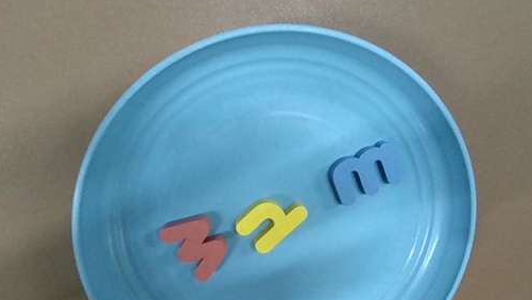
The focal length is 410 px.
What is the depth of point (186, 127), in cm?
20.0
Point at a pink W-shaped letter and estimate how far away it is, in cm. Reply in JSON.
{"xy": [201, 248], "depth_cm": 21.1}
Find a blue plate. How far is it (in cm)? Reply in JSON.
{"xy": [243, 118], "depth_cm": 20.4}
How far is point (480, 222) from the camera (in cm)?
23.9
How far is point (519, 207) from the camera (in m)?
0.241
